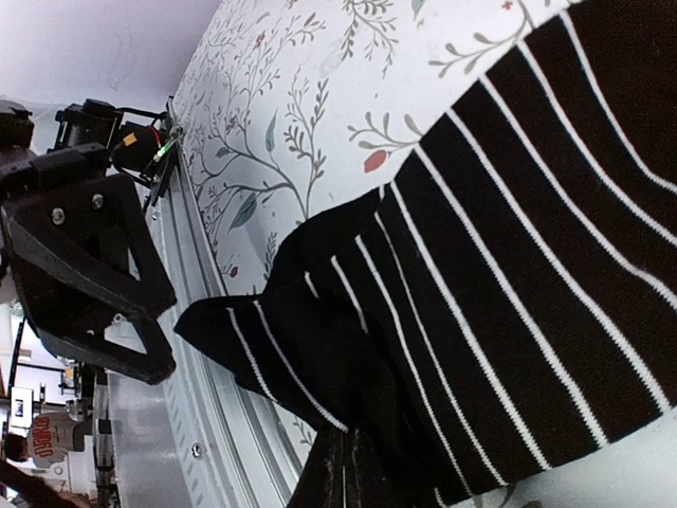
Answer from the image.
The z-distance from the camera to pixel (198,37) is 21.3 inches.
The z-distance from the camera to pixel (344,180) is 5.1 inches.
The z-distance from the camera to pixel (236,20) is 13.5 inches.
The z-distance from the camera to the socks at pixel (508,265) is 2.8 inches.
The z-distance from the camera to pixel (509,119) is 2.8 inches.
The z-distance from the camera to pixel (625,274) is 2.0 inches.
